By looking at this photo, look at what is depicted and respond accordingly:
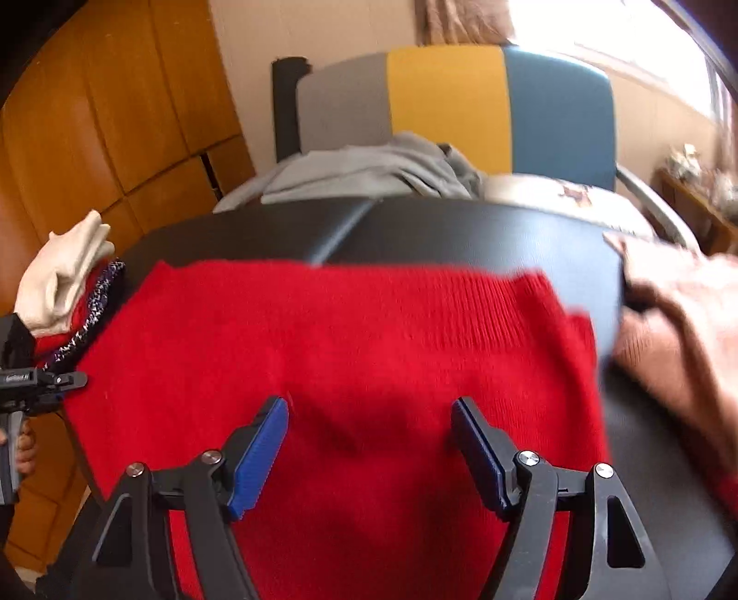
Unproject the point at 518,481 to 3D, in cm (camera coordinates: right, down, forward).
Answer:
(4.5, 4.7, 6.7)

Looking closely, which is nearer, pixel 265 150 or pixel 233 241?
pixel 233 241

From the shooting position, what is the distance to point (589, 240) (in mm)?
269

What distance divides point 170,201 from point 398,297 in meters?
1.223

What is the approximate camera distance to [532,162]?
25.86 inches

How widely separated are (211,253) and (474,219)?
406 mm

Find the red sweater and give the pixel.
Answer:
[342,351]

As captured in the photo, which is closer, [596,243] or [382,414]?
[382,414]

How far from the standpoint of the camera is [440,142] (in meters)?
0.738

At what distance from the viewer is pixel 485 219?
1.081 feet

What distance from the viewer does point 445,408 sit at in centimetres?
13.2

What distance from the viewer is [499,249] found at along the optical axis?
0.279 metres

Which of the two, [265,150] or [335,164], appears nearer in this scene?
[335,164]

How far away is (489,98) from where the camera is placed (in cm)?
59.1

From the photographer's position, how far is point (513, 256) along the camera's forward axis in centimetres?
26.6

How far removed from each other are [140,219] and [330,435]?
1.196m

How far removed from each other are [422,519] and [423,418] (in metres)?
0.049

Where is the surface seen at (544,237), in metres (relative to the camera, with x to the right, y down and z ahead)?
(0.211, -0.103, 0.283)
